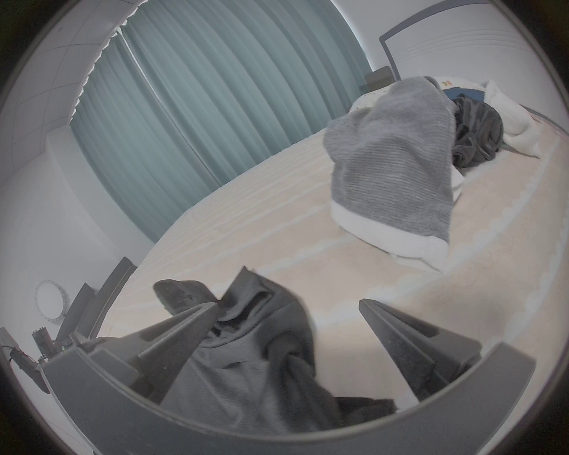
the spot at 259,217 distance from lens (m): 0.314
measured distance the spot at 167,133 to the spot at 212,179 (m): 0.660
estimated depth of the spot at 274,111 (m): 1.068
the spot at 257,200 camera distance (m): 0.403
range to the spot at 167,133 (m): 1.113
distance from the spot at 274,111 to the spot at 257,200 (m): 1.092
